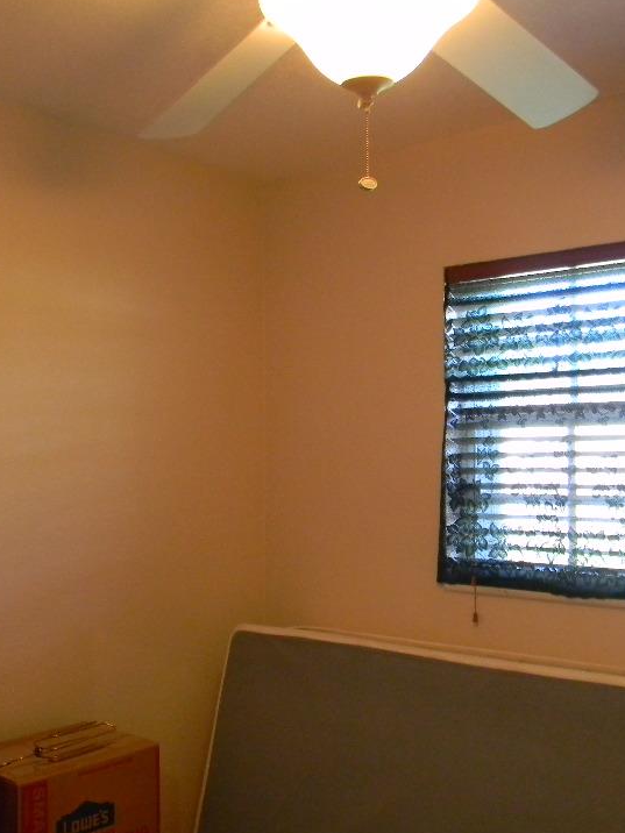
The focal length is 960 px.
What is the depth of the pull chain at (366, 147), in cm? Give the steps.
Edges: (368, 101), (368, 191)
Actual span ~ 12.7 cm
Apparent span = 191 - 101 = 90 px
Distance = focal length * actual span / apparent span = 960 * 12.7 / 90 = 135.5 cm
